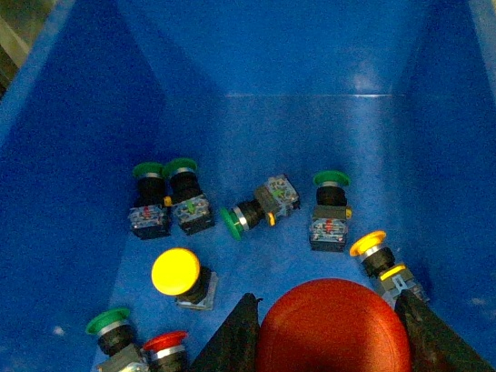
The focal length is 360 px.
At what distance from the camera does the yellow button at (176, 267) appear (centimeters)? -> about 28.9 centimeters
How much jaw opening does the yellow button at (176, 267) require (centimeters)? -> about 3.8 centimeters
